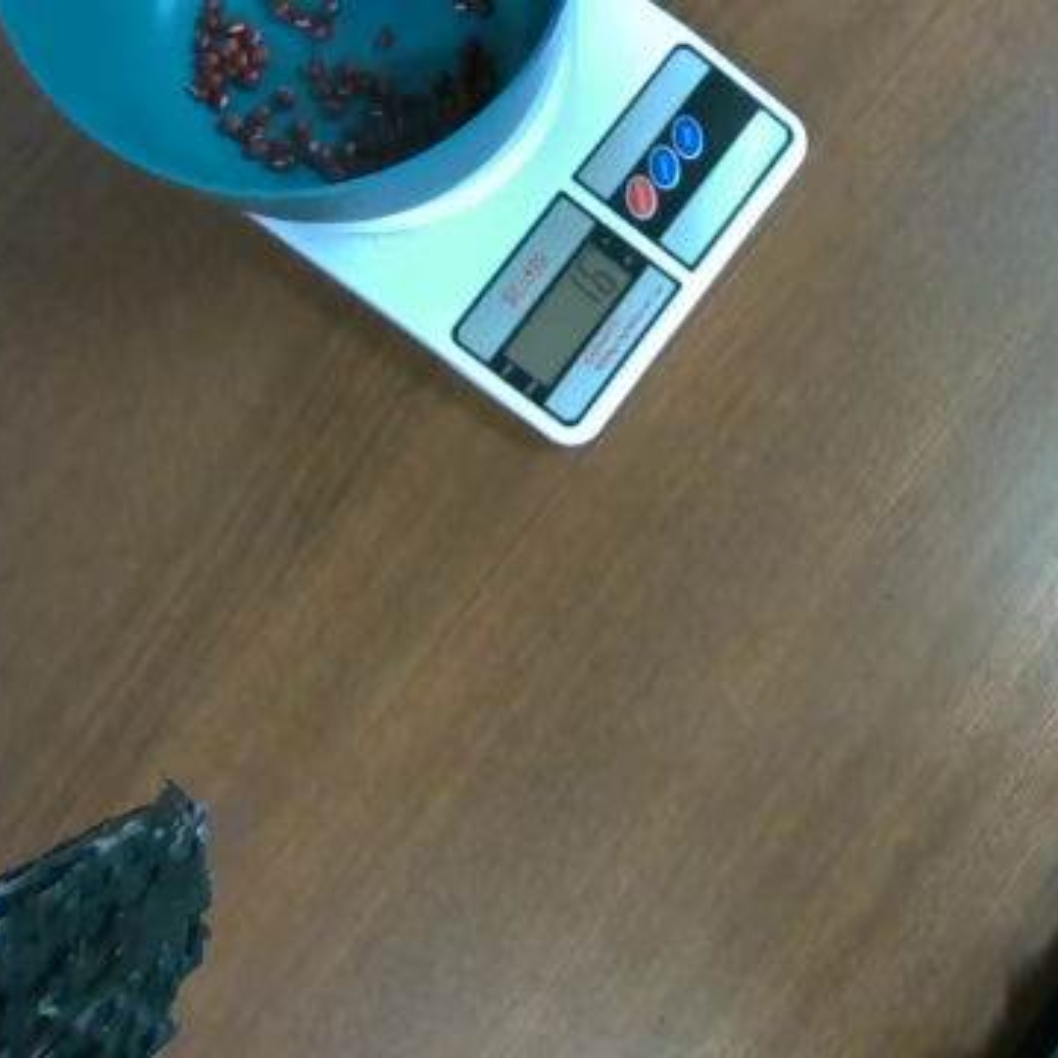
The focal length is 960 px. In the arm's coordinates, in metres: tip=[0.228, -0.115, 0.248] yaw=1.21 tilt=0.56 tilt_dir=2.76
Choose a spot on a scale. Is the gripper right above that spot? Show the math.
Scale: pixel (542, 274)
Going straight down, the gripper lands at: (653, 696)
Gap right in the picture: about -0.042 m
Gap up in the picture: about 0.152 m
Picture right, in the arm's axes = (cos(yaw), sin(yaw)) = (cos(1.21), sin(1.21)) = (0.353, 0.936)
Picture up, in the arm's axes = (-sin(yaw), cos(yaw)) = (-0.936, 0.353)
Move = gap right * picture right + gap up * picture up = -0.042 * (0.353, 0.936) + 0.152 * (-0.936, 0.353) = (-0.157, 0.014) m
Target = tip + move = (0.228, -0.115) + (-0.157, 0.014) = (0.071, -0.101) m
Length of the move = sqrt((-0.157)^2 + 0.014^2) = 0.158 m
Lined up (within 0.02 m)? 0.158 >= 0.02, so no
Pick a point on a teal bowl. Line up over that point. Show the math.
Teal bowl: pixel (107, 48)
Going straight down, the gripper lands at: (653, 696)
Gap right in the picture: about -0.174 m
Gap up in the picture: about 0.203 m
Picture right, in the arm's axes = (cos(yaw), sin(yaw)) = (cos(1.21), sin(1.21)) = (0.353, 0.936)
Picture up, in the arm's axes = (-sin(yaw), cos(yaw)) = (-0.936, 0.353)
Move = gap right * picture right + gap up * picture up = -0.174 * (0.353, 0.936) + 0.203 * (-0.936, 0.353) = (-0.251, -0.091) m
Target = tip + move = (0.228, -0.115) + (-0.251, -0.091) = (-0.023, -0.206) m
Length of the move = sqrt((-0.251)^2 + (-0.091)^2) = 0.267 m
Lined up already (within 0.02 m)? 0.267 >= 0.02, so no
